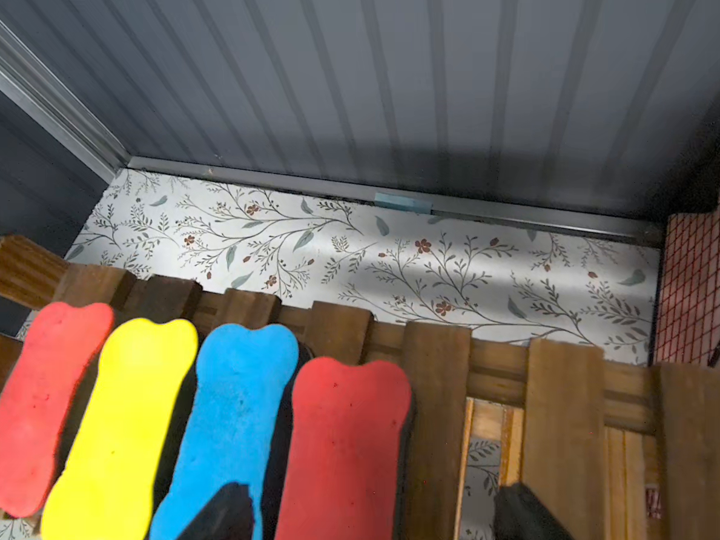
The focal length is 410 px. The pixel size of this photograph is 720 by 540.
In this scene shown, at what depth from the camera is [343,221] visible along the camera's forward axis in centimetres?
51.8

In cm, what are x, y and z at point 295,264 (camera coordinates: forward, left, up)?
(50.7, 7.8, 0.6)

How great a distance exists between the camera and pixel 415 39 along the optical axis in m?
0.34

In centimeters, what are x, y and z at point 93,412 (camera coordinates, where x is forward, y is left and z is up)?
(14.6, 9.3, -4.7)

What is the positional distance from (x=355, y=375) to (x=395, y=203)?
0.40 meters

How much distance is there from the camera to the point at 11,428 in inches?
5.93

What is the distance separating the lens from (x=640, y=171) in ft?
1.21

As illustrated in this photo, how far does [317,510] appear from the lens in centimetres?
11.4

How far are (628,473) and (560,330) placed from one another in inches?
11.86

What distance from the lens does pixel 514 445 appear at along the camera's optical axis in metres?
0.14

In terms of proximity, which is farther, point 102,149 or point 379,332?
point 102,149

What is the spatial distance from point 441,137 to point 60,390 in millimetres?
370

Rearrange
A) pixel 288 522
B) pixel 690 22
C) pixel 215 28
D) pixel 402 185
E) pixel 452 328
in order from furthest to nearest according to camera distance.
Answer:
pixel 402 185 → pixel 215 28 → pixel 690 22 → pixel 452 328 → pixel 288 522

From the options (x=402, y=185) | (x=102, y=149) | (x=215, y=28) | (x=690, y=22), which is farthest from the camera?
(x=102, y=149)

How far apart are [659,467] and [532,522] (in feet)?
0.24

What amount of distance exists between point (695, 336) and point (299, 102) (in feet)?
1.35

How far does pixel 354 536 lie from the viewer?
0.359ft

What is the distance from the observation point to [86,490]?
5.30 inches

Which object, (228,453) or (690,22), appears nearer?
(228,453)

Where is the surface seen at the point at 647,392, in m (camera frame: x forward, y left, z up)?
(0.129, -0.094, -0.037)

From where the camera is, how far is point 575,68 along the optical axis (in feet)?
1.02

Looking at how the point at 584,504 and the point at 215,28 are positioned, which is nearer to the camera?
the point at 584,504

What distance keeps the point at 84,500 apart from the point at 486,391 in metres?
0.14
